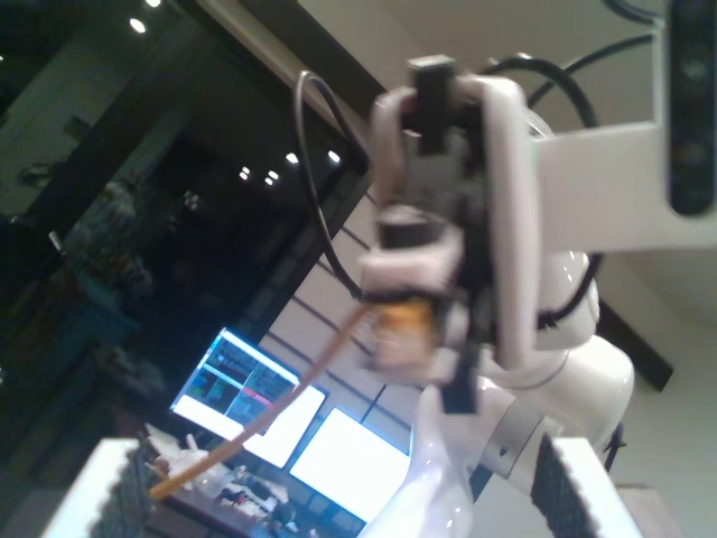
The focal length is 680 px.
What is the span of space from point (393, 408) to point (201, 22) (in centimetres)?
169.9

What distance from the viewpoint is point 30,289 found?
2.522 m

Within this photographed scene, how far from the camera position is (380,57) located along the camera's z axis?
2684 millimetres

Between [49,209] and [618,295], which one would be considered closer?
[49,209]

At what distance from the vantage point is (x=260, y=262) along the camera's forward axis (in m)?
2.804

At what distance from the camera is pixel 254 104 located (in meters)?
2.813

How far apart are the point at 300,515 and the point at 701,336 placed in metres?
2.111

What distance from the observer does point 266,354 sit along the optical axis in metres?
2.176

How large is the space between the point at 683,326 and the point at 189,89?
98.02 inches

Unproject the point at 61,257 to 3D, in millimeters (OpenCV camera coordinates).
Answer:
(-1115, -63, 2570)

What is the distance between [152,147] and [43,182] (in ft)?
1.377

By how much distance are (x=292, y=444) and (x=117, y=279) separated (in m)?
0.980

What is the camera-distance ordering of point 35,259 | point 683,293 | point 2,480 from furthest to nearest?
point 683,293 → point 35,259 → point 2,480

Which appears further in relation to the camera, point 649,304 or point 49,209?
point 649,304

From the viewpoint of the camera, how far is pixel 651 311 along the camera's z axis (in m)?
3.230

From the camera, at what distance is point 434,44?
104.66 inches

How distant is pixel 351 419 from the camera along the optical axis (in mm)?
2441

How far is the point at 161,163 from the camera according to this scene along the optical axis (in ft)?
8.885

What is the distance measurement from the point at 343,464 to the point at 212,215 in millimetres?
1116

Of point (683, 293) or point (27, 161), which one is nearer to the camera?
point (27, 161)

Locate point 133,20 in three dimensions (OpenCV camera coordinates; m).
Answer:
(-0.875, -0.980, 2.669)

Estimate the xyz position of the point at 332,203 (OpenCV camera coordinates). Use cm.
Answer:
(-11.9, -30.5, 294.3)

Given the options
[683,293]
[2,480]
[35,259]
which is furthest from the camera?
[683,293]
